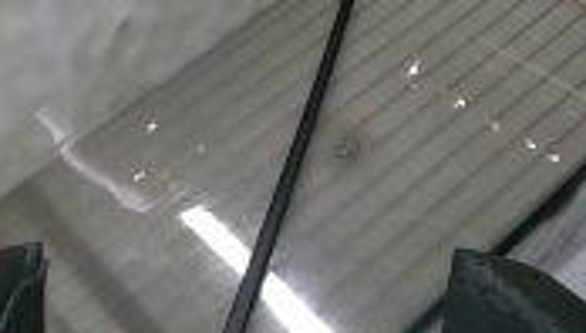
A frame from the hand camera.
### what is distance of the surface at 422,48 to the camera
I'd say 29.3 centimeters.

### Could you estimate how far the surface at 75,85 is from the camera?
The depth is 25.6 centimeters.

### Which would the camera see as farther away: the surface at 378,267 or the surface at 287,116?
I think the surface at 287,116.

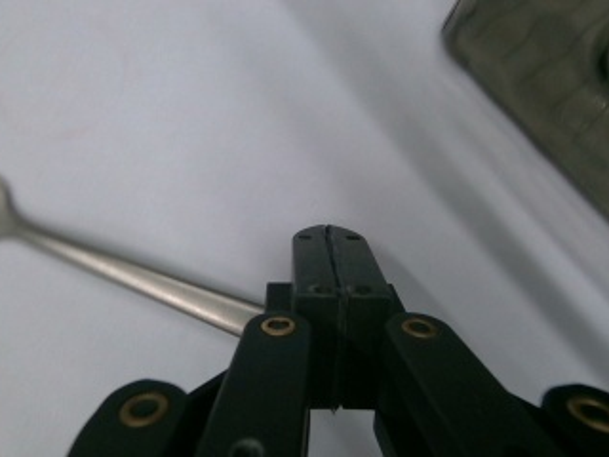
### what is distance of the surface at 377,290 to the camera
I'd say 7.5 centimeters.

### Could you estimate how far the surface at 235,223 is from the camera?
The depth is 11.2 centimeters.

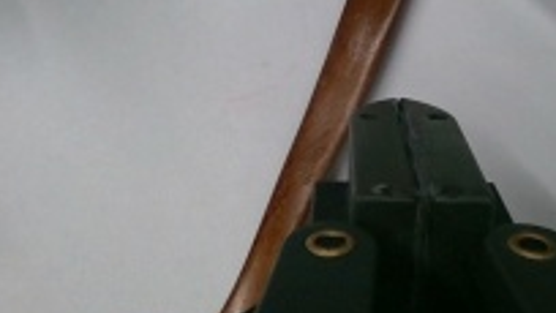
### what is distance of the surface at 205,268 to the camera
I'd say 14.0 centimeters.

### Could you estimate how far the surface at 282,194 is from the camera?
The depth is 13.7 centimeters.

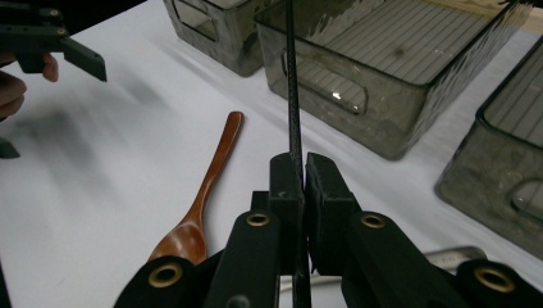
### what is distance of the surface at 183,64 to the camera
I'd say 34.3 centimeters.

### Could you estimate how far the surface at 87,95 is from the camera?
The depth is 33.5 centimeters.

